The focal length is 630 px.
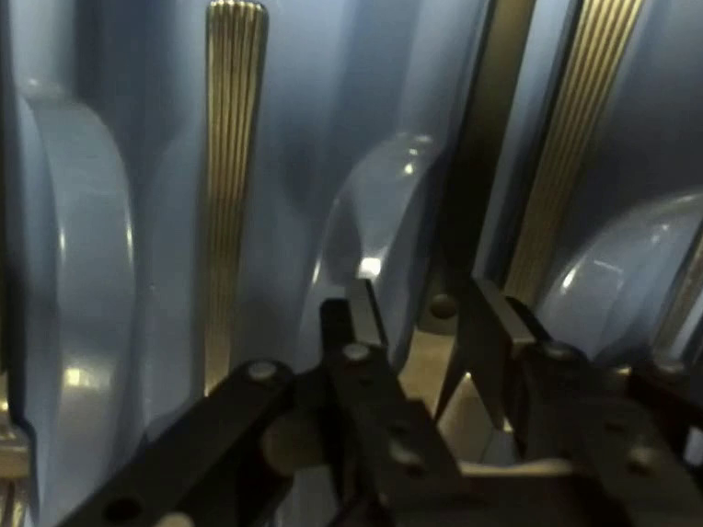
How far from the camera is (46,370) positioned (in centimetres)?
17.7

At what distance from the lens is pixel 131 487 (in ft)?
0.294

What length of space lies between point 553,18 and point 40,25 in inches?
4.59

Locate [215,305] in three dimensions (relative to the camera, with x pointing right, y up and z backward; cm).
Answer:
(-3.8, -1.2, -17.4)

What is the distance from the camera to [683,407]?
11.6cm

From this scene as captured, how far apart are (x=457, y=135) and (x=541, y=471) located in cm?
8.9

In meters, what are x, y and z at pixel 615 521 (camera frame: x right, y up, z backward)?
(0.033, -0.032, -0.083)

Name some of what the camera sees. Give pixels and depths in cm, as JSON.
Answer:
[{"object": "dark-handled knife", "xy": [497, 85], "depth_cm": 15.3}, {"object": "ribbed handle", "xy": [235, 104], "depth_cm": 15.0}]

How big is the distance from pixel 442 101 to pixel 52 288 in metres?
0.113

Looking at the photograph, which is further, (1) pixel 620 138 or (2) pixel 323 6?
(1) pixel 620 138

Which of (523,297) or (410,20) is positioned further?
(523,297)

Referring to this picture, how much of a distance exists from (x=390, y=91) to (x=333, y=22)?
0.021 m

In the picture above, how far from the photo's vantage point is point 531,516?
8.7cm

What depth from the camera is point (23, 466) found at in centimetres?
18.6

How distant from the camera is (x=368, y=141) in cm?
15.8

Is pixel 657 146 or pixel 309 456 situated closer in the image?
pixel 309 456

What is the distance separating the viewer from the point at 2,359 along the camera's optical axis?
6.62 inches

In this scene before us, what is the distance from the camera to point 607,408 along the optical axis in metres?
0.104
